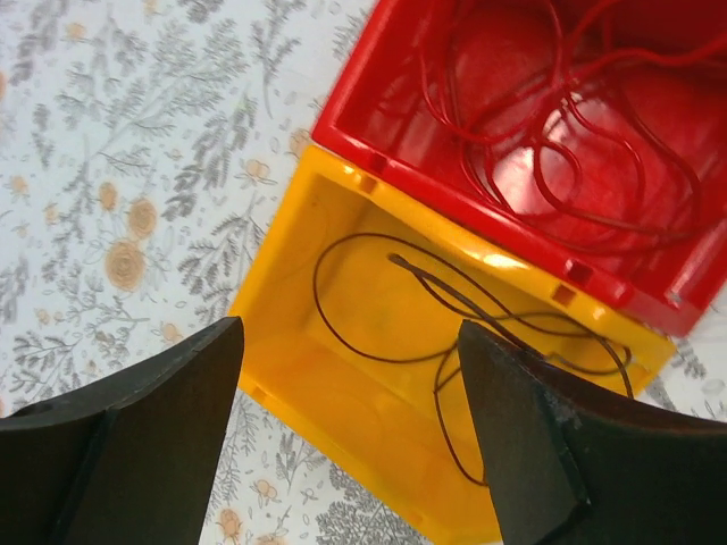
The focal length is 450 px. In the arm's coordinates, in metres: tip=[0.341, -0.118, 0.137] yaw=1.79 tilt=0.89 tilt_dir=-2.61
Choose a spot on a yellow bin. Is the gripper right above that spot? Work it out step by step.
Yellow bin: at (365, 409)
Where the gripper would land: (423, 300)
Error right in the picture ≈ -0.023 m
Error up in the picture ≈ -0.055 m
Picture right, in the arm's axes = (cos(yaw), sin(yaw)) = (cos(1.79), sin(1.79)) = (-0.217, 0.976)
Picture up, in the arm's axes = (-sin(yaw), cos(yaw)) = (-0.976, -0.217)
Move = error right × picture right + error up × picture up = -0.023 × (-0.217, 0.976) + (-0.055) × (-0.976, -0.217) = (0.059, -0.011) m
Goal = tip + move = (0.341, -0.118) + (0.059, -0.011) = (0.400, -0.129) m
Length of the move = √(0.059² + (-0.011)²) = 0.060 m
Lined up (within 0.02 m)? 0.060 ≥ 0.02, so no
